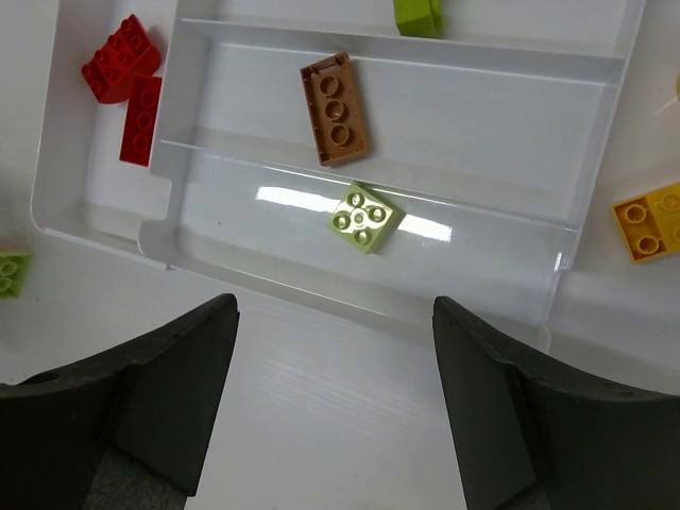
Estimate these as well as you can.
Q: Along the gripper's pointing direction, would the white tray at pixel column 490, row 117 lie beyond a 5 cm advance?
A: Yes.
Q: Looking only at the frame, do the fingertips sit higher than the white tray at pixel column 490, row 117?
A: No.
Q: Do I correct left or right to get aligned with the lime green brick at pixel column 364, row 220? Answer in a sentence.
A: For alignment with the lime green brick at pixel column 364, row 220, the direction of travel is right.
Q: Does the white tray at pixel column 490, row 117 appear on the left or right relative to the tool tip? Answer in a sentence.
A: Horizontally, the white tray at pixel column 490, row 117 is offset from the gripper to the right.
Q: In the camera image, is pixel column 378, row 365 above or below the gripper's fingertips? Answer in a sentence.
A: In the camera image, pixel column 378, row 365 is below the gripper's fingertips.
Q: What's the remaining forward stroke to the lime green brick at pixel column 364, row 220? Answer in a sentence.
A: For the fingertips to be even with the lime green brick at pixel column 364, row 220, the arm must advance 9.2 cm.
